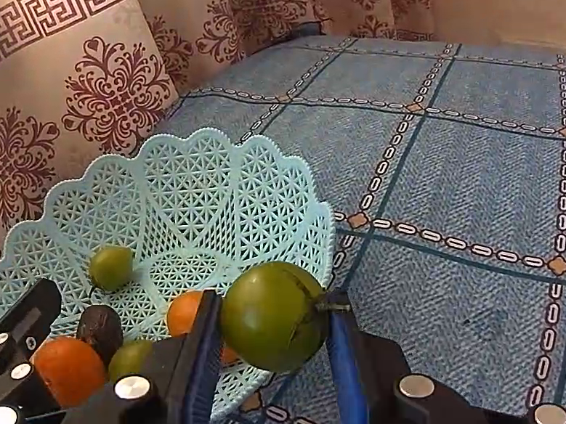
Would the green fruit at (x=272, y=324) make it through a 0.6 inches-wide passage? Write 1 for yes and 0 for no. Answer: 0
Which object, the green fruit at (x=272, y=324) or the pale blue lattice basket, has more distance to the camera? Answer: pale blue lattice basket
